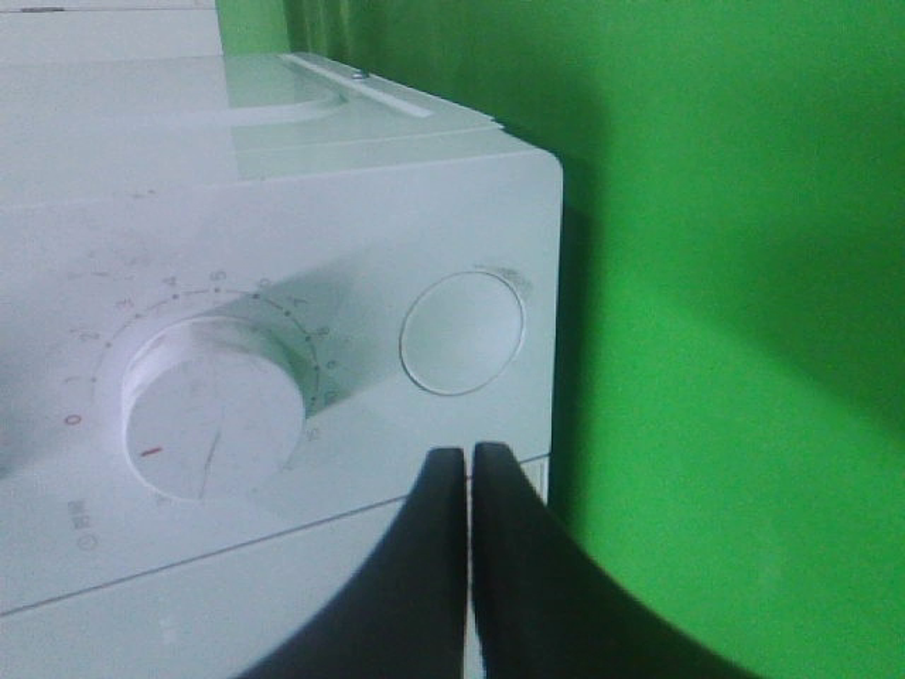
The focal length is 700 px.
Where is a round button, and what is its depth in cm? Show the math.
Location: (464, 330)
Endpoints: (407, 374), (515, 293)
Apparent size = sqrt((515 - 407)^2 + (374 - 293)^2) = 135 px
True size: about 3.5 cm
Depth = focal length * true size / apparent size = 700 * 3.5 / 135 = 18.1 cm
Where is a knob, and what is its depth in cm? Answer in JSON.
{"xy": [214, 410], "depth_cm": 14.8}
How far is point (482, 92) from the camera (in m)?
0.249
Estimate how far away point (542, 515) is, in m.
0.094
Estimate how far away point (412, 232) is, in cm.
16.8
